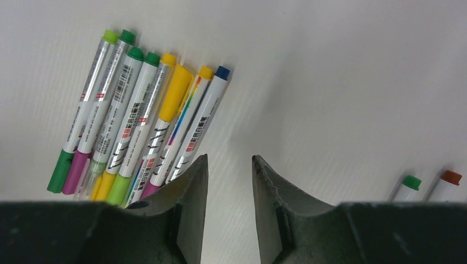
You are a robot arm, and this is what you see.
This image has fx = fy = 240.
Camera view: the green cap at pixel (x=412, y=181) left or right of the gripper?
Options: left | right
right
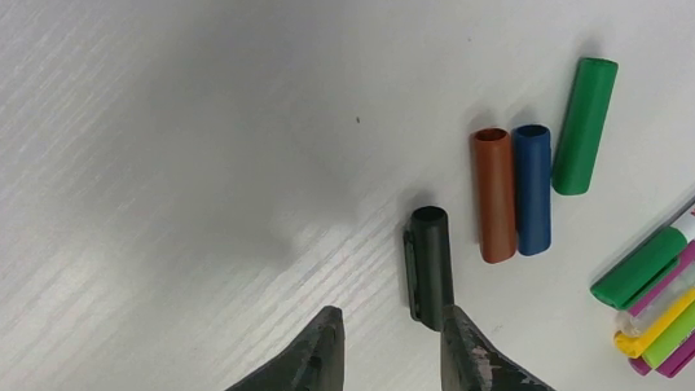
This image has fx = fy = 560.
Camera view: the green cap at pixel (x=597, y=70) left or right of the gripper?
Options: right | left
right
